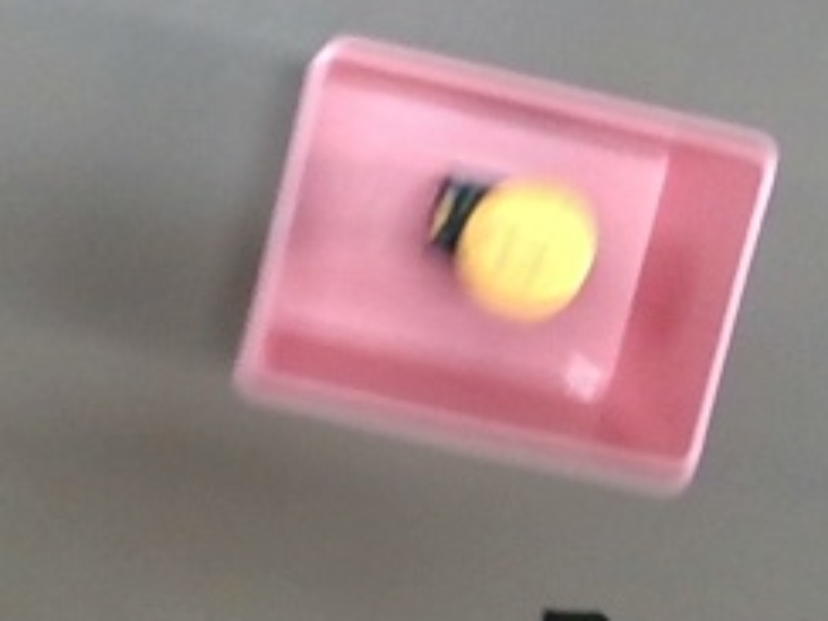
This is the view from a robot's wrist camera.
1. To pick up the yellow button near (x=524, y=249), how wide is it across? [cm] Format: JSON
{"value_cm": 4.0}
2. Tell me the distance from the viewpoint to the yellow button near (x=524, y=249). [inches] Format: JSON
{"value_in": 15.0}
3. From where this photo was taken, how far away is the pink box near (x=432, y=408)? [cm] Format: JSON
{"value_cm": 42.6}
